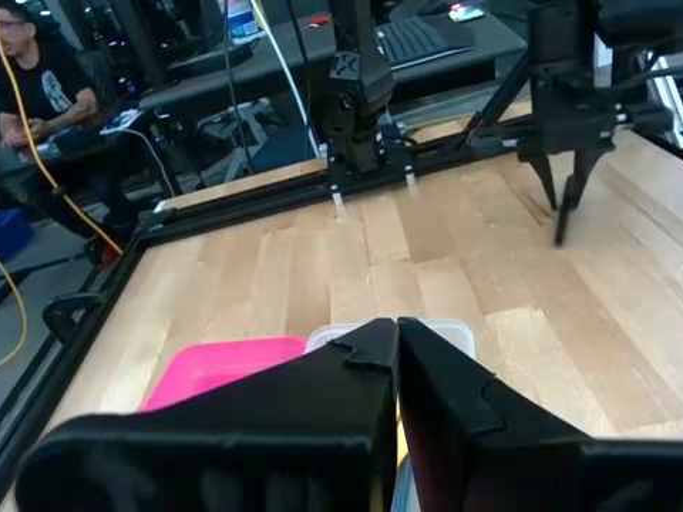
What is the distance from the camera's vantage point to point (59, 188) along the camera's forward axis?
6.114 feet

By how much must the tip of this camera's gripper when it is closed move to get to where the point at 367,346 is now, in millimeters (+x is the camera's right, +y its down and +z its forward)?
(-4, -3, -23)

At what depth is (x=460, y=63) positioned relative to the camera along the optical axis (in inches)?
34.61

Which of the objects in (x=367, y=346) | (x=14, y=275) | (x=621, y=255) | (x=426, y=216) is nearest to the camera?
(x=367, y=346)

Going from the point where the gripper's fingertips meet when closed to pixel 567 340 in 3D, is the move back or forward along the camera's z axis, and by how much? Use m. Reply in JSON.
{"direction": "forward", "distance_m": 0.255}

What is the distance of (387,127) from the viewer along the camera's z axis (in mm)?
740

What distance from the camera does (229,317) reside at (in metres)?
0.509

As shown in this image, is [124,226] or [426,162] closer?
[426,162]

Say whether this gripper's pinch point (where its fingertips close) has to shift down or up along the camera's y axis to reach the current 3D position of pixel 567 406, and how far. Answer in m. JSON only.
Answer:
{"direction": "down", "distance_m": 0.085}

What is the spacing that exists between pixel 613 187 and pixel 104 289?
25.05 inches

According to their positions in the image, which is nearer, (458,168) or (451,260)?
(451,260)

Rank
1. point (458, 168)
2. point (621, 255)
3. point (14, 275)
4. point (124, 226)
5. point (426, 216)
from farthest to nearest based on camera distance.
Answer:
point (14, 275) > point (124, 226) > point (458, 168) > point (426, 216) > point (621, 255)

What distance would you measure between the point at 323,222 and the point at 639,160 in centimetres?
39.6

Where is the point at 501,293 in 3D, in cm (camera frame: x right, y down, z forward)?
(14.8, 3.5, 42.7)

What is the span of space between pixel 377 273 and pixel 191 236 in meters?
0.339

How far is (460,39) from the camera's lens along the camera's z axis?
0.936 m

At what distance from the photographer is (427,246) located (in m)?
0.521

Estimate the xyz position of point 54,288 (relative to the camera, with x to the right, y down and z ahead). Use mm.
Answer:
(-1694, 189, 2687)

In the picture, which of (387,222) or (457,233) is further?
(387,222)

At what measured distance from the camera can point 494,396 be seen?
0.069 metres

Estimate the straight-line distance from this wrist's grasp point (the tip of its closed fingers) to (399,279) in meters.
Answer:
0.380

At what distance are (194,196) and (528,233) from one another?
1.848 feet

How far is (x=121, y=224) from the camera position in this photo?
2239mm

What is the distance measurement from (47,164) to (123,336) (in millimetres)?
1667

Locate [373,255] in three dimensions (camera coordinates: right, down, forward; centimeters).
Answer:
(3.7, -0.1, 53.5)

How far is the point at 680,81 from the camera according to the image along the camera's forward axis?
0.630 m

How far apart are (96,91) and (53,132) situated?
0.270 metres
